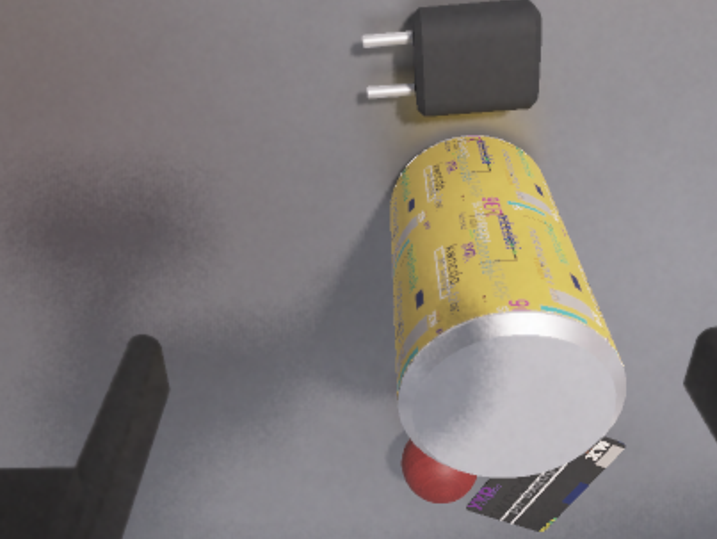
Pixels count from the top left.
Question: Work out how far point (x=41, y=4) is from the camera's viewpoint.
A) 0.056 meters
B) 0.157 meters
C) 0.262 meters
D) 0.094 meters
Answer: C

Question: Give the 3D distance separating point (x=249, y=418) and the card located at (x=543, y=491).
A) 0.051 meters
B) 0.174 meters
C) 0.094 meters
Answer: B

Question: For this image, is the camera closer to the card located at (x=543, y=491) or not, when compared with the charger located at (x=470, y=57)?
A) Yes
B) No
Answer: B

Question: What depth would a depth sensor at the camera report for the can located at (x=495, y=317)?
A) 0.087 meters
B) 0.416 meters
C) 0.190 meters
D) 0.040 meters
Answer: C

